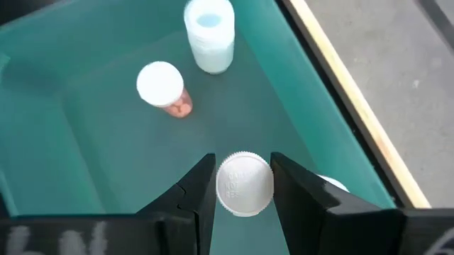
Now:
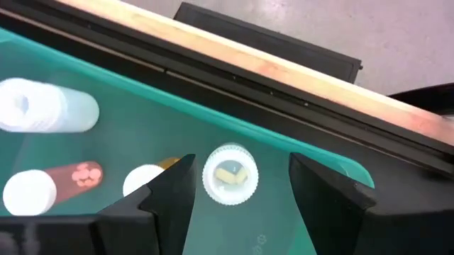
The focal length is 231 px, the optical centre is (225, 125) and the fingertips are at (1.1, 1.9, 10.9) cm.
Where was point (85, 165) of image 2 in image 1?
[184, 96]
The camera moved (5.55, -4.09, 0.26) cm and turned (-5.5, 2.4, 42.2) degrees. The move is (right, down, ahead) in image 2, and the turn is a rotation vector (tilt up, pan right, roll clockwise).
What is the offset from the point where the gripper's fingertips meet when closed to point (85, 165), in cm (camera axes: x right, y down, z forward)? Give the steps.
Same point in image 1: (184, 96)
Lens distortion: small
With the camera's turn undone = (184, 96) rotated by (5.5, -2.4, -42.2) degrees = (157, 114)
Parallax in x = 157 - 85 = 72 px
Pixels from centre = 157 - 225 = -68 px
Depth = (focal length * move right - pixels from centre * move ahead) / parallax = (231 * 5.55 - (-68) * 0.26) / 72 = (1282.05 - (-17.68)) / 72 = 1299.73 / 72 = 18.1 cm
Right of the camera = (x - centre x) * depth / focal length = (85 - 225) * 18.1 / 231 = -11.0 cm
Down from the camera = (y - centre y) * depth / focal length = (165 - 125) * 18.1 / 231 = 3.1 cm
From the fingertips = (right, down, depth) - fingertips = (-11.0, 3.1, 18.1) - (1.1, 1.9, 10.9) = (-12.1, 1.2, 7.2) cm
Between the fingers? no
